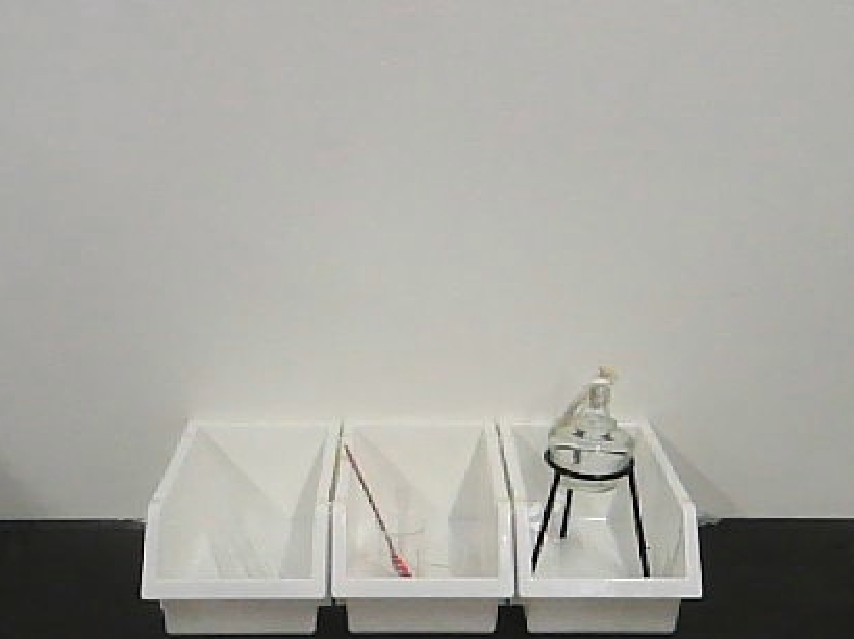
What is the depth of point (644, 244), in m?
0.97
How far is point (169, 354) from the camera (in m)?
1.01
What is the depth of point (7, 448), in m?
1.05
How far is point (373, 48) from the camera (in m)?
0.90
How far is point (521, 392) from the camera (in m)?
1.03
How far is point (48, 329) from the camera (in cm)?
100.5
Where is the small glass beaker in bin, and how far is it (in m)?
(407, 550), 0.989 m
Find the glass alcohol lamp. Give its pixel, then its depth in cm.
(588, 444), 93.9 cm
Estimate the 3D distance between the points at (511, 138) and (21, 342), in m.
0.51
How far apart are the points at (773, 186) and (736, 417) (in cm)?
23.0
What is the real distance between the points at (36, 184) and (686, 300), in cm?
62.4
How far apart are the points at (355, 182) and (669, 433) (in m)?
0.40
